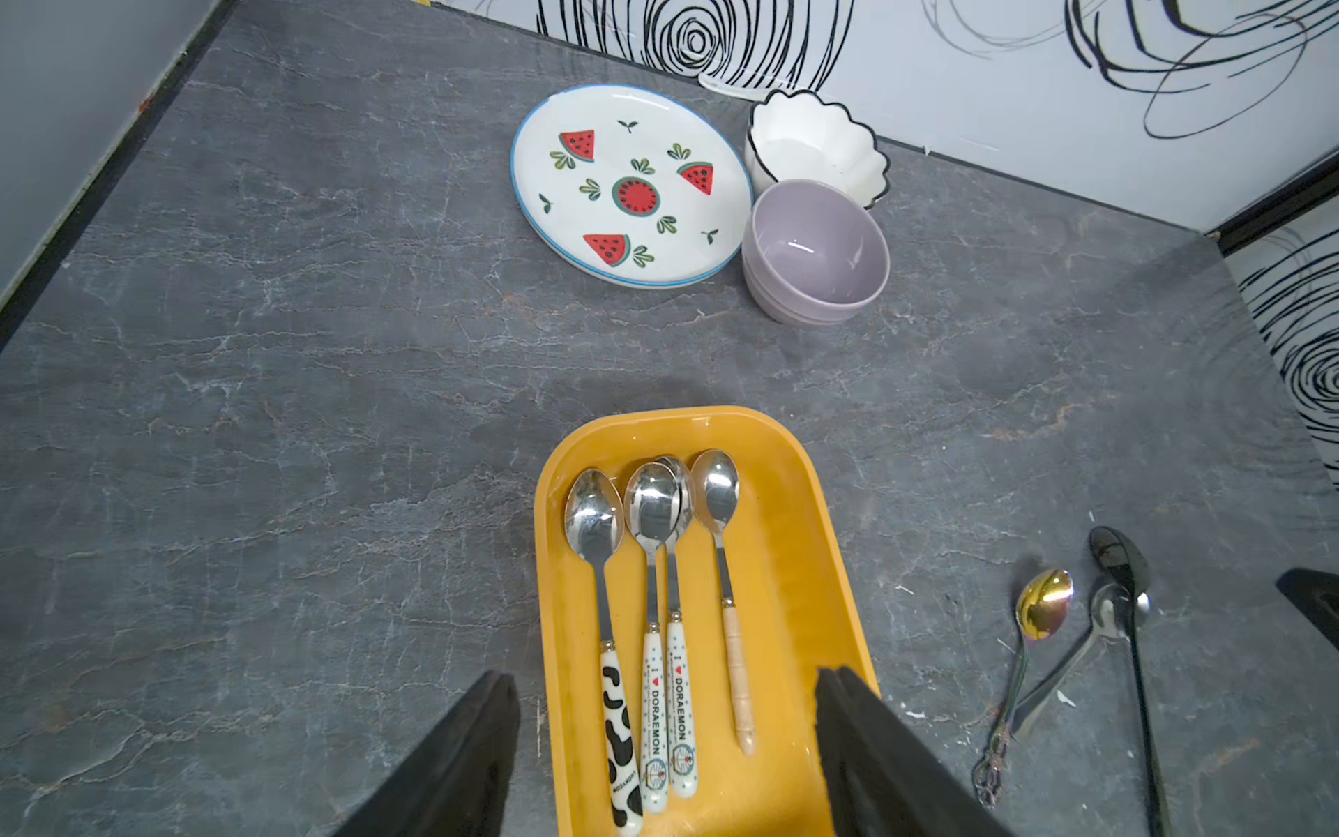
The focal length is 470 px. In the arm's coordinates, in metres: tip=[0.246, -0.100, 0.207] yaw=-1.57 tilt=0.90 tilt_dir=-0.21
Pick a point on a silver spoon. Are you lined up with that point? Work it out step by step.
Silver spoon: pixel (653, 489)
Where the gripper would land if lowered straight down: (582, 656)
Error right in the image ≈ 0.037 m
Error up in the image ≈ 0.090 m
Image right, in the arm's axes = (cos(yaw), sin(yaw)) = (cos(-1.57), sin(-1.57)) = (0.001, -1.000)
Image up, in the arm's axes = (-sin(yaw), cos(yaw)) = (1.000, 0.001)
Move = error right × image right + error up × image up = 0.037 × (0.001, -1.000) + 0.090 × (1.000, 0.001) = (0.090, -0.037) m
New position = tip + move = (0.246, -0.100) + (0.090, -0.037) = (0.336, -0.137) m
Length of the move = √(0.090² + (-0.037)²) = 0.097 m
Lined up (within 0.02 m)? 0.097 ≥ 0.02, so no
